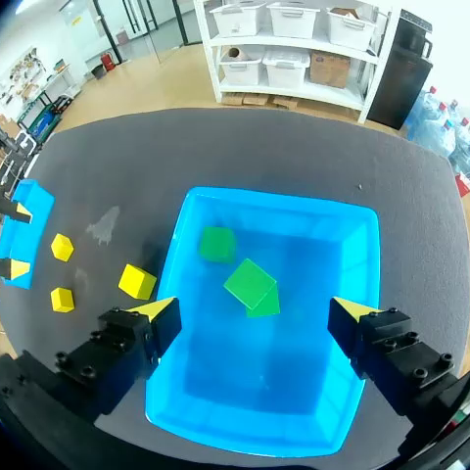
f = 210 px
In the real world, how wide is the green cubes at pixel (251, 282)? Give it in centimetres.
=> Approximately 3.0 centimetres
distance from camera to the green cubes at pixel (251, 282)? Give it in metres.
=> Approximately 0.149 metres
